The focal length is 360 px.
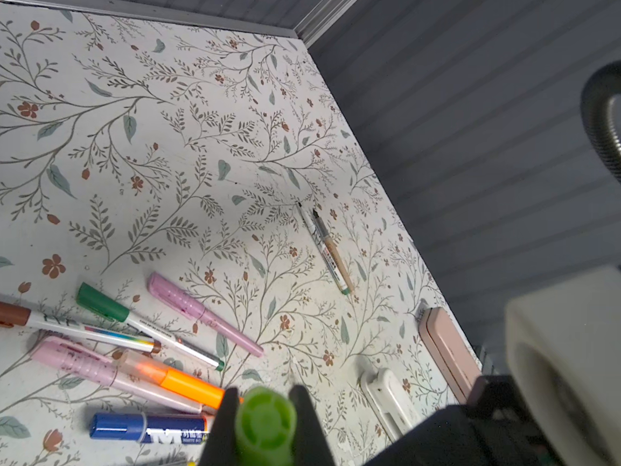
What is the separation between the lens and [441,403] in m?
0.612

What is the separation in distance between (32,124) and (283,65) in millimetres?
450

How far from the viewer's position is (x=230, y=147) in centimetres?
45.3

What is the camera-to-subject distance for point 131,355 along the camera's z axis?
27.2 centimetres

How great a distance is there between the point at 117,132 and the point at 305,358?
1.006 feet

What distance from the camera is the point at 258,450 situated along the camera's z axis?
0.073 meters

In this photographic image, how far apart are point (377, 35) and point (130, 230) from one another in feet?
2.058

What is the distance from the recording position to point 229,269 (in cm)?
38.6

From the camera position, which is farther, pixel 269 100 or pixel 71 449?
pixel 269 100

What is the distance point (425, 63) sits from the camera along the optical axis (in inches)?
27.62

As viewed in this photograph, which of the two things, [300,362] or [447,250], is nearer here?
[300,362]

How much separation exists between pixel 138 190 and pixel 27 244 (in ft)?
0.349

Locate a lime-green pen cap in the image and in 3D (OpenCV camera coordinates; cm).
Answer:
(265, 426), at (-1.0, 3.7, 7.8)

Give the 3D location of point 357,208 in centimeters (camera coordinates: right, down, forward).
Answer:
(7.8, -4.2, 64.4)

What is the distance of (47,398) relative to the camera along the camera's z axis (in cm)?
23.2

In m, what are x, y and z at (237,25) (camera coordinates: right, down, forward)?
(-0.128, -0.340, 0.597)

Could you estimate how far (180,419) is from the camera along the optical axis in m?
0.281

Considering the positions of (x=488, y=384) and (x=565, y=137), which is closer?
(x=488, y=384)
